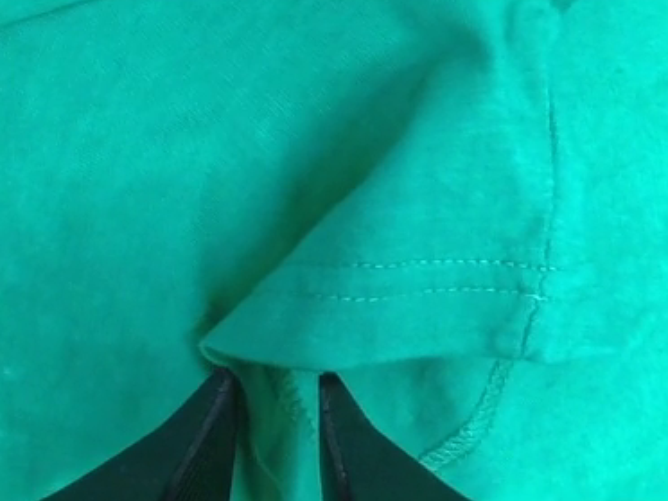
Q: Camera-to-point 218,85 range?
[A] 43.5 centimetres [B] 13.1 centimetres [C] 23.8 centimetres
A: [B]
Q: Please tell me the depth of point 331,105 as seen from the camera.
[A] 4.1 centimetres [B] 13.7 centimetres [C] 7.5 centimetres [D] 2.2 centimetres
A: [B]
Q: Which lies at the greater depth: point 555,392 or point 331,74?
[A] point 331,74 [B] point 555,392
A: [B]
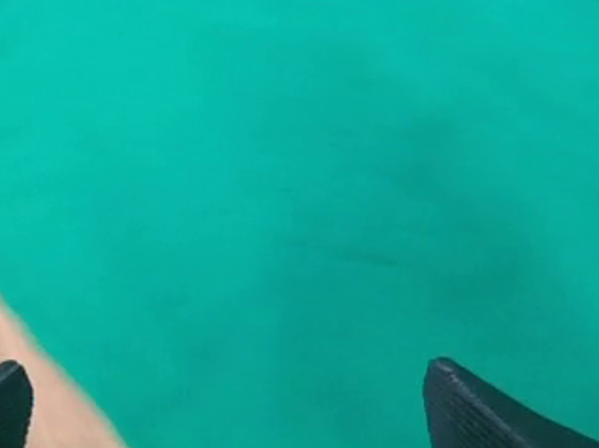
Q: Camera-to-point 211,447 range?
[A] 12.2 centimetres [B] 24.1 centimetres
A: [B]
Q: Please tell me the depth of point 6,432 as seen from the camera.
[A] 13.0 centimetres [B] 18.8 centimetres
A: [A]
